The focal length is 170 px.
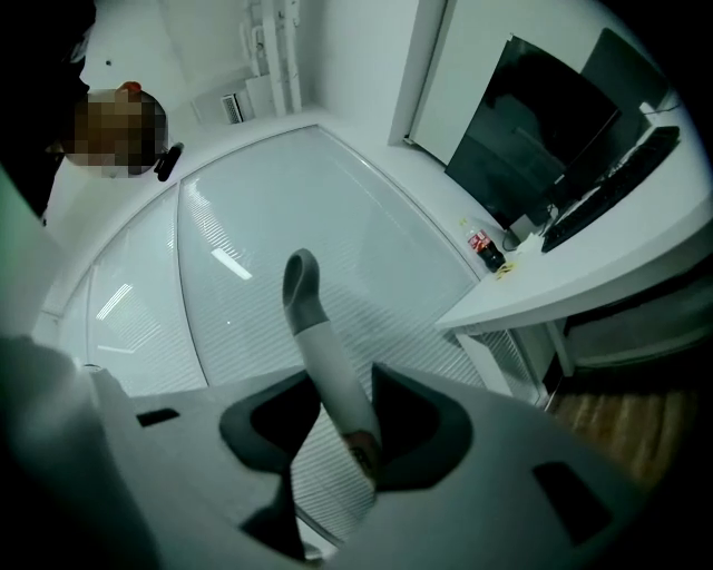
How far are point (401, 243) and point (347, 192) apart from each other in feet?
1.259

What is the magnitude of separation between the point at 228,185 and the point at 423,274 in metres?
1.150

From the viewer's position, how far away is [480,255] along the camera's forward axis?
55.9 centimetres

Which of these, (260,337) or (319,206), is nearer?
(260,337)

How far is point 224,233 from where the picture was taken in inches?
26.02

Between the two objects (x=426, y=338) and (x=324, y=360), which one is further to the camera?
(x=426, y=338)

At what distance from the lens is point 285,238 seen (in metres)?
0.670

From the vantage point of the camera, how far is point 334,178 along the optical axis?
819 millimetres

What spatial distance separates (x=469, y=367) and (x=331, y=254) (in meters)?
0.710

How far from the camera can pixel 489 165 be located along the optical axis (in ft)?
1.441

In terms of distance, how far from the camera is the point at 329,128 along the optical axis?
1016 millimetres

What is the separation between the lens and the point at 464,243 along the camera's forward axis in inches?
27.51

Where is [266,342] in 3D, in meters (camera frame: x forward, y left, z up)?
(0.528, 0.288, -0.198)

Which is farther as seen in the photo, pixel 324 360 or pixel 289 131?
pixel 289 131

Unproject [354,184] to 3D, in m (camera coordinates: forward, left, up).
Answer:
(0.813, -0.021, 0.531)

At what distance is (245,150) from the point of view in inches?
35.60

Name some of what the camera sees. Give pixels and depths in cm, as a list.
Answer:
- broom handle (324,356): 7.7 cm

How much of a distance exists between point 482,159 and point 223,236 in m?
1.127
